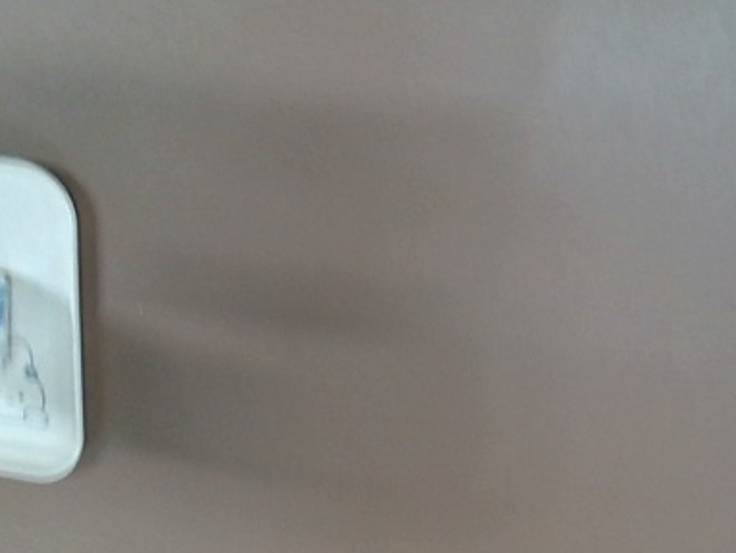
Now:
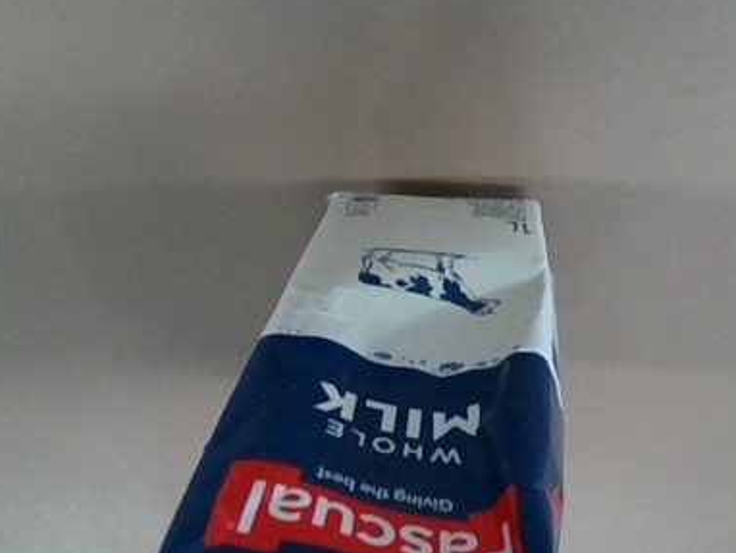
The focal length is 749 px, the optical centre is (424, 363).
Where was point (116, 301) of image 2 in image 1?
[490, 448]
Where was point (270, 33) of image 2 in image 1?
[666, 315]
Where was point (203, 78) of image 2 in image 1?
[616, 329]
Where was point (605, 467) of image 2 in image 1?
out of view
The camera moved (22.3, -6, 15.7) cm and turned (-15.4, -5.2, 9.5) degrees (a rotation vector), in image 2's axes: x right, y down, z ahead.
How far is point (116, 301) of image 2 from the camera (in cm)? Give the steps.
Match in image 1: (490, 448)
Lens distortion: small
Corrected for the turn = (490, 448) rotated by (15.4, 5.2, -9.5) degrees = (557, 228)
Disparity in x = 557 - 116 = 441 px
Pixels from centre = 557 - 424 = 133 px
Depth = (focal length * move right - pixels from centre * move ahead) / disparity = (749 * 22.3 - 133 * 15.7) / 441 = (16702.7 - 2088.1) / 441 = 14614.6 / 441 = 33.1 cm
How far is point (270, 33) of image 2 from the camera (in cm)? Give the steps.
Match in image 1: (666, 315)
Lens distortion: small
Corrected for the turn = (666, 315) rotated by (15.4, 5.2, -9.5) degrees = (732, 49)
Disparity in x = 732 - 270 = 462 px
Pixels from centre = 732 - 424 = 308 px
Depth = (focal length * move right - pixels from centre * move ahead) / disparity = (749 * 22.3 - 308 * 15.7) / 462 = (16702.7 - 4835.6) / 462 = 11867.1 / 462 = 25.7 cm
